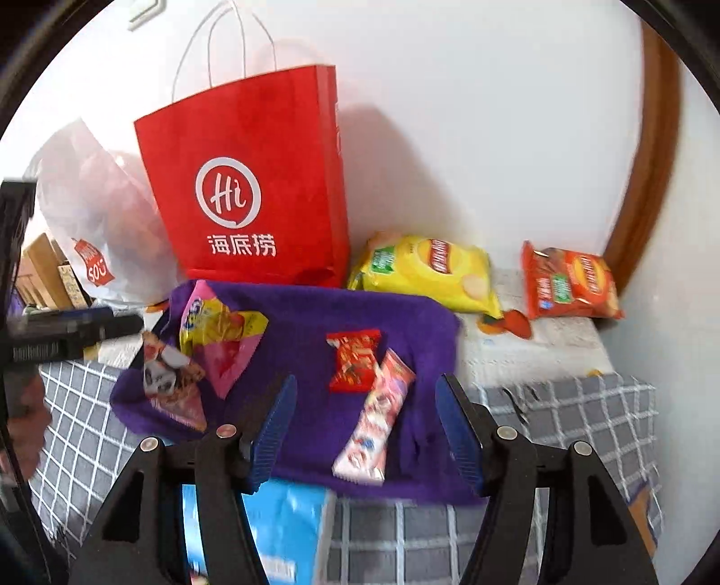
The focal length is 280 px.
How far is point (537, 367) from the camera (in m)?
0.27
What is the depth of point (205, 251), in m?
0.30
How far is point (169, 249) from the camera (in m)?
0.33
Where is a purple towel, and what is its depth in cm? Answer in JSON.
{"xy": [306, 315], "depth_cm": 32.0}
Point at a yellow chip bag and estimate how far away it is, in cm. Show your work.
Location: (428, 270)
Edges: (361, 258), (492, 284)
Size in pixels = sqrt((492 - 361)**2 + (284 - 258)**2) = 134 px
Physical size ~ 17.0 cm
Depth = focal length * physical size / size in pixels = 280 * 17.0 / 134 = 35.5 cm
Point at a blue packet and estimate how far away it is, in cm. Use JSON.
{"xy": [288, 518], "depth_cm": 12.9}
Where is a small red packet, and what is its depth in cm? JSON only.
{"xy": [356, 360], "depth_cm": 26.0}
